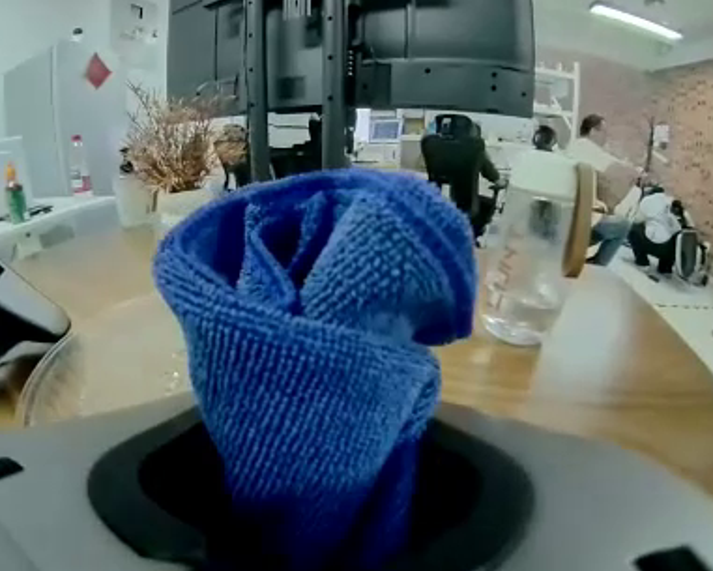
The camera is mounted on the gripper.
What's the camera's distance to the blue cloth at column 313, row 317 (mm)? about 65 mm
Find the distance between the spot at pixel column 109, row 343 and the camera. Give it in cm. about 19.5 cm
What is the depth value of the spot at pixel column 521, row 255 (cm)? about 20.9 cm
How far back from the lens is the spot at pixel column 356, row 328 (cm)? about 6.5 cm
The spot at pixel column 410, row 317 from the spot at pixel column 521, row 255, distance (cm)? about 18.1 cm
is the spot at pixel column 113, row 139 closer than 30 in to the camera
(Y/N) N
